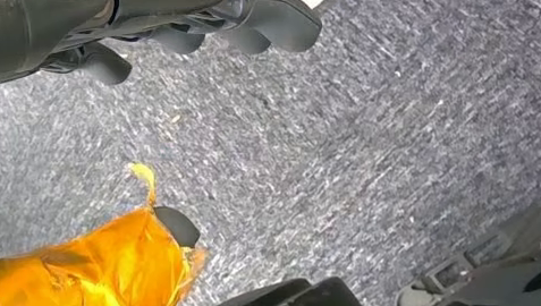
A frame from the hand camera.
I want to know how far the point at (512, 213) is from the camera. Estimated at 0.55 m.
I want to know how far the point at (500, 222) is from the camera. Estimated at 0.56 m.
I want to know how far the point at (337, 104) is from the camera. Estimated at 0.65 m.
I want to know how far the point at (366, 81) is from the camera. Estimated at 0.64 m.
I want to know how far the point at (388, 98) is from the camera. Estimated at 0.62 m.
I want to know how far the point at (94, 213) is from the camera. Estimated at 0.87 m.
